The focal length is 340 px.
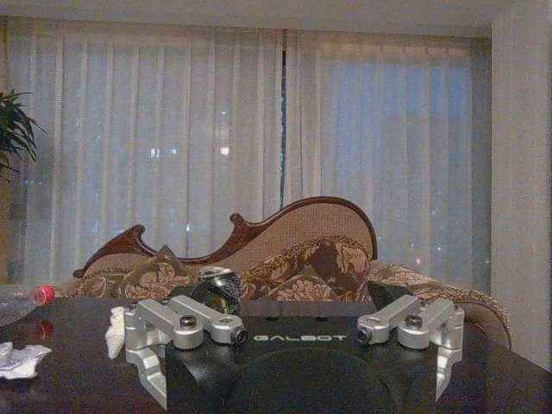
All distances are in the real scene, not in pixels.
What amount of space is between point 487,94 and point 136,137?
279.1 centimetres

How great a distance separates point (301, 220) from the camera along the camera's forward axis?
6.375 ft

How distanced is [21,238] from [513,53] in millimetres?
3530

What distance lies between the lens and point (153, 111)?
2555 mm

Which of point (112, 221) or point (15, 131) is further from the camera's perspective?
point (112, 221)

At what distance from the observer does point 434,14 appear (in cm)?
217.3

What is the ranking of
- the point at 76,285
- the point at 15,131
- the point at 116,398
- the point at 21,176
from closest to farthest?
the point at 116,398 → the point at 76,285 → the point at 15,131 → the point at 21,176

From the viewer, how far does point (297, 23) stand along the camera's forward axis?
2364 millimetres

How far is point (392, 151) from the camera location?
8.706ft

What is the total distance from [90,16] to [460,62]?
2.820 m

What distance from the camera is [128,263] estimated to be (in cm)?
179.7

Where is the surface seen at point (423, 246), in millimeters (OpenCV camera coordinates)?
(1174, 289, 2619)

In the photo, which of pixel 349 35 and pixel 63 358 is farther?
pixel 349 35

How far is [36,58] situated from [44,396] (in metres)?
3.003

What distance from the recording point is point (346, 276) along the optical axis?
1.654 meters

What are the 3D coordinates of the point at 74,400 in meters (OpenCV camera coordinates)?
(-0.189, 0.183, 0.319)

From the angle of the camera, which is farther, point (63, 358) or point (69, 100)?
point (69, 100)

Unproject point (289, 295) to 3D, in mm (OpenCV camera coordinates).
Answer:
(77, 387, 1515)

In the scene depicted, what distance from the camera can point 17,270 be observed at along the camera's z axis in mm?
2476

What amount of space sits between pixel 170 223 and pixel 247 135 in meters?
0.893

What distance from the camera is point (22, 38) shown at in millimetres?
2520

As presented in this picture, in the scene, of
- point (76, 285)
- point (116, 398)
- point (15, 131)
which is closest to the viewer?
point (116, 398)

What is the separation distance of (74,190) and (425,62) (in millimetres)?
2923
